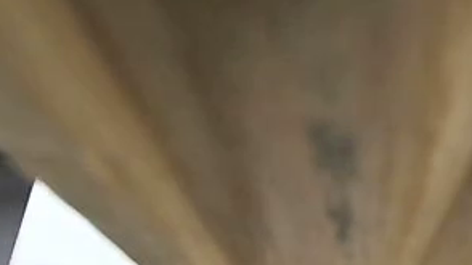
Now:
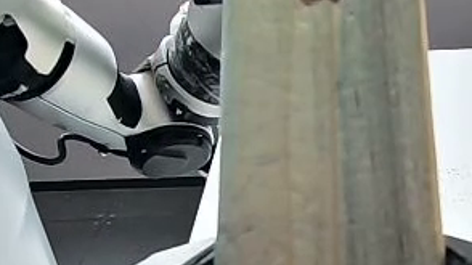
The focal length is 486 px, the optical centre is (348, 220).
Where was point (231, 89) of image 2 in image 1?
moved
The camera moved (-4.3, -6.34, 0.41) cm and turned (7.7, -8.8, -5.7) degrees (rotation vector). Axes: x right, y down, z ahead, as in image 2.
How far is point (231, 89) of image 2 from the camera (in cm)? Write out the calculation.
Same point in image 1: it moved, so can't triangulate
Depth by eye ~ 9.6 cm
